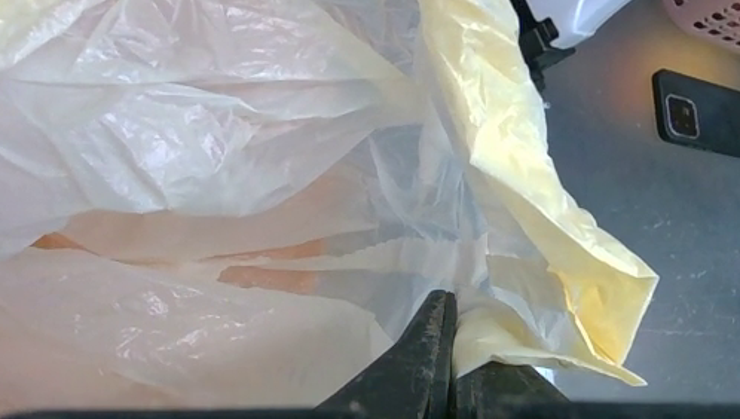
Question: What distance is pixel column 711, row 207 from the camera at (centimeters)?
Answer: Somewhere near 61.1 centimeters.

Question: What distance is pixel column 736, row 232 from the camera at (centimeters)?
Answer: Somewhere near 61.9 centimeters.

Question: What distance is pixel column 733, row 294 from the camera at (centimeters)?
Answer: Somewhere near 59.5 centimeters.

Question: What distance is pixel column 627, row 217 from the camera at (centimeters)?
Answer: Somewhere near 56.2 centimeters.

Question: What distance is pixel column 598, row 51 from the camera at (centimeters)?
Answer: Somewhere near 59.5 centimeters.

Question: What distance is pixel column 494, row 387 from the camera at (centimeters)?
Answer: Somewhere near 8.5 centimeters.

